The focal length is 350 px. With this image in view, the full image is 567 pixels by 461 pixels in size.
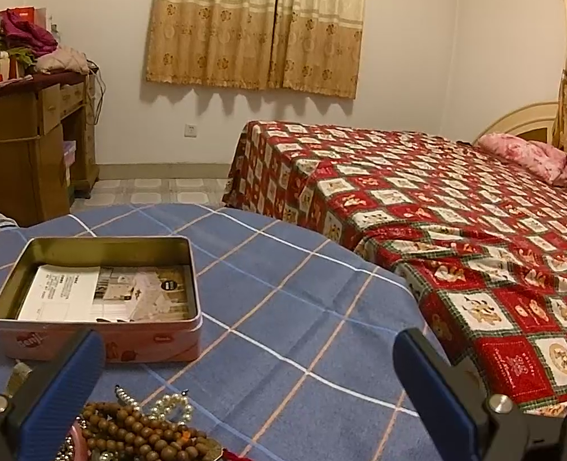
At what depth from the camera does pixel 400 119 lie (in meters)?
2.752

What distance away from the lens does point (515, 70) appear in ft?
6.413

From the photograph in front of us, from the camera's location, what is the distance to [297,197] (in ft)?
3.301

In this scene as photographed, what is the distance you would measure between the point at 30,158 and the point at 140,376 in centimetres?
114.4

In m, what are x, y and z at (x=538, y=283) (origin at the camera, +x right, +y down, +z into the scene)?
(0.450, 0.090, 0.480)

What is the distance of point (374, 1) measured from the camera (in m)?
2.199

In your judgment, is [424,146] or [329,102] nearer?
[424,146]

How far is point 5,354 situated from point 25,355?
25mm

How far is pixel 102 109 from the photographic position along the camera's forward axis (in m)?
2.021

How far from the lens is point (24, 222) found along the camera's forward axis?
108.8 cm

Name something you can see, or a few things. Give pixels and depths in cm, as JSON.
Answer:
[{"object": "open tin", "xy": [99, 298], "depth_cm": 33.9}, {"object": "blue checked cloth", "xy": [312, 298], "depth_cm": 40.3}, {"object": "wooden beads", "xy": [154, 446], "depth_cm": 17.6}]

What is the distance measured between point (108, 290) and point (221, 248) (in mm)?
170

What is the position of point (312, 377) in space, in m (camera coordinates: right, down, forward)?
(0.029, 0.134, 0.297)

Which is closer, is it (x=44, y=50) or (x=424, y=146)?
(x=44, y=50)

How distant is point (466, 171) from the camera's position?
129.9 centimetres

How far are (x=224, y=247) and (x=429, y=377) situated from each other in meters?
0.411

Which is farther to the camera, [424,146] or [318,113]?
[318,113]

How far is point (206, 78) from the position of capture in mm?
2108
